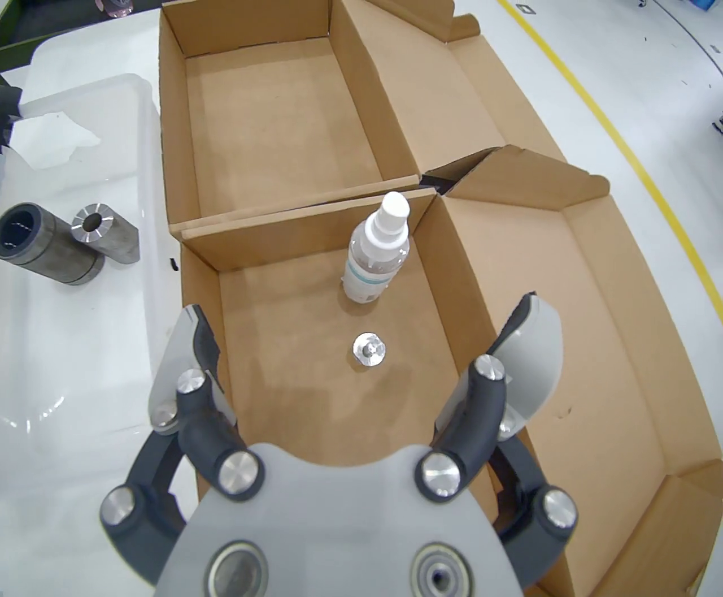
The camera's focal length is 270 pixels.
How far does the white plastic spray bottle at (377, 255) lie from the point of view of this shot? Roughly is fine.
17 centimeters.
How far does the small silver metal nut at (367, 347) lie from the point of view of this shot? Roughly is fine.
25 centimeters.
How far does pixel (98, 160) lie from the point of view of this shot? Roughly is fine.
26 centimeters.
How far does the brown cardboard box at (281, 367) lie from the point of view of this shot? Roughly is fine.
24 centimeters.
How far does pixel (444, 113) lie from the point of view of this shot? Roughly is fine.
30 centimeters.
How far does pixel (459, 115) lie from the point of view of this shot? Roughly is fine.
32 centimeters.
